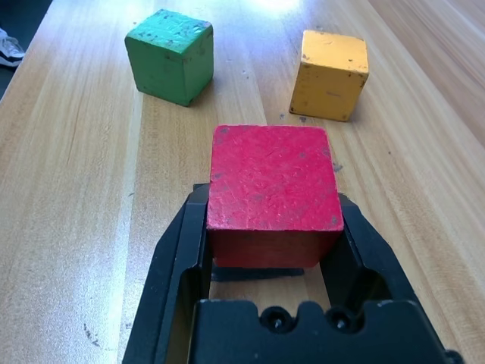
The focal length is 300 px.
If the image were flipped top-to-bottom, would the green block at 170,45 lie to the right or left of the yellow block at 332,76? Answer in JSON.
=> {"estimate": "left"}
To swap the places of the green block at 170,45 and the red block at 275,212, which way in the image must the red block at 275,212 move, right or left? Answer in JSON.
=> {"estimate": "left"}
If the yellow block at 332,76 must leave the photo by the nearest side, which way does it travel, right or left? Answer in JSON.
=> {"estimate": "right"}
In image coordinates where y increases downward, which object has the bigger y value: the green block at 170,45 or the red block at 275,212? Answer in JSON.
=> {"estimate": "the red block"}
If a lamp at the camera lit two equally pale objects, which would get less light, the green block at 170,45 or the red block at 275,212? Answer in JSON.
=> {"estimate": "the green block"}
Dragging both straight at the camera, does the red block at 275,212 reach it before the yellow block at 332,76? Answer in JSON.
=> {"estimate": "yes"}
